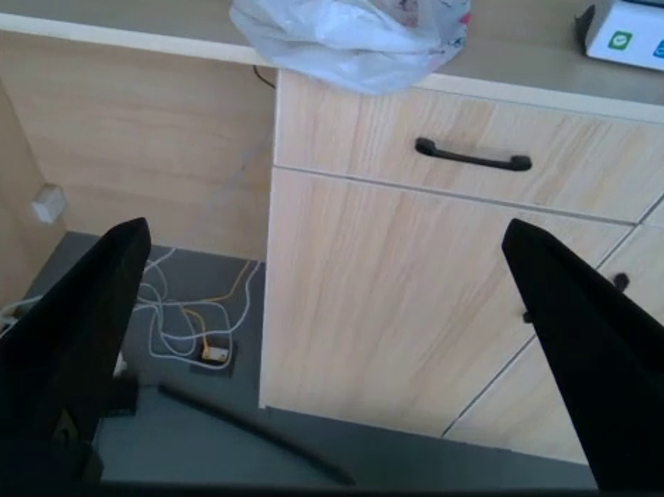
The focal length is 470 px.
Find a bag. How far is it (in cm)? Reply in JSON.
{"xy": [368, 38], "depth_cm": 38.3}
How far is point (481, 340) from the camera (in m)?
0.775
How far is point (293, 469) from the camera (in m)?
1.080
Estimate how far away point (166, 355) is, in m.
1.223
